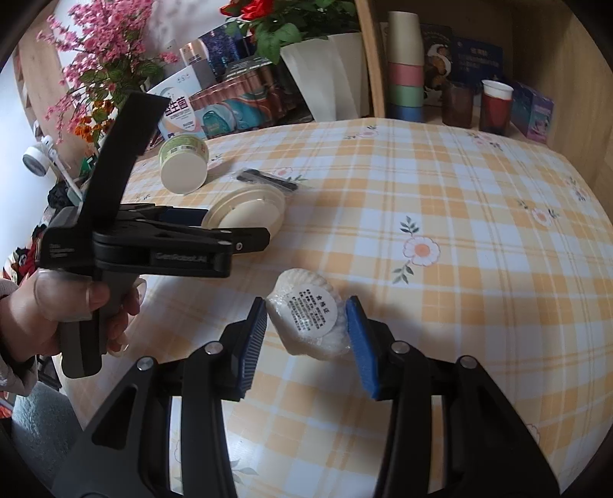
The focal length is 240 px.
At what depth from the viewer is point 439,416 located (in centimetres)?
9.3

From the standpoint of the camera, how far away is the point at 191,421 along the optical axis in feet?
0.14

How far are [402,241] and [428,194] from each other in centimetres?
7.2

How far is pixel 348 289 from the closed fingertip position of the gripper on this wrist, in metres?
0.05

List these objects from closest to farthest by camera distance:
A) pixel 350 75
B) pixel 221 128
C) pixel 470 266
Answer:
pixel 470 266
pixel 350 75
pixel 221 128

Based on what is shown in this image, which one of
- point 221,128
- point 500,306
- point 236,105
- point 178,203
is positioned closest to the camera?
point 500,306

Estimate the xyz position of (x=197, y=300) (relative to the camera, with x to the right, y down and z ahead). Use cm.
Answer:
(-9.6, 4.8, 18.7)

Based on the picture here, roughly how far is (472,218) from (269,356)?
0.21 meters

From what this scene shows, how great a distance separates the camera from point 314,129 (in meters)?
0.37

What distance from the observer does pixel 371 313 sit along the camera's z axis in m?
0.15

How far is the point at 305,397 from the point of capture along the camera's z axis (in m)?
0.12

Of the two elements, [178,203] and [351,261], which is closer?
[351,261]

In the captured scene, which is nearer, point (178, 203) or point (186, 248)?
point (186, 248)

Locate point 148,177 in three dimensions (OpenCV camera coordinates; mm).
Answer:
(-377, -163, 451)

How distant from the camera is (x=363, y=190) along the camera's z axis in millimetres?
233

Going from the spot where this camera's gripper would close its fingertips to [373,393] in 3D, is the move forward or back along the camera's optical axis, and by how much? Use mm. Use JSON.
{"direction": "back", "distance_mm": 66}

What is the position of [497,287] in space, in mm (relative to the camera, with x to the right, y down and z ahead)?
(144, 31, 133)

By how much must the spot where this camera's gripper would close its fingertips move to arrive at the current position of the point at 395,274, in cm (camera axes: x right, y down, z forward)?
(6.4, -1.5, 3.5)

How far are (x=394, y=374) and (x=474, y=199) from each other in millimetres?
212

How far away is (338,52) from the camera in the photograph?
0.982 ft

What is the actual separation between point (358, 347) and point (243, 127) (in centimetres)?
50.6

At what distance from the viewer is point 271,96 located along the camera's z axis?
45.0 centimetres

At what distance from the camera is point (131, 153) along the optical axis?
0.10 metres

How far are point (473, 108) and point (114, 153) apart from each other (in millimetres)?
540

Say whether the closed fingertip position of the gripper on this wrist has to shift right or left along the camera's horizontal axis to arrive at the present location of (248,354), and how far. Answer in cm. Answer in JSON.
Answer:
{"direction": "left", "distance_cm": 2.3}

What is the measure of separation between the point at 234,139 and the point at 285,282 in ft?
1.36

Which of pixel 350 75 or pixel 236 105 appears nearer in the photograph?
pixel 350 75
